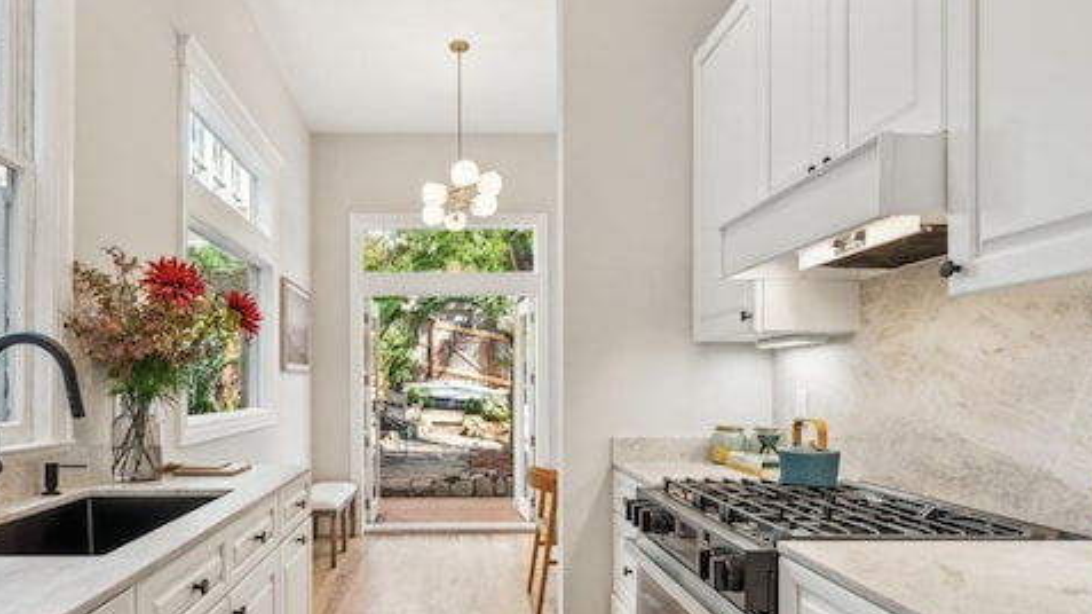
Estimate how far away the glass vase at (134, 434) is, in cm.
219.7
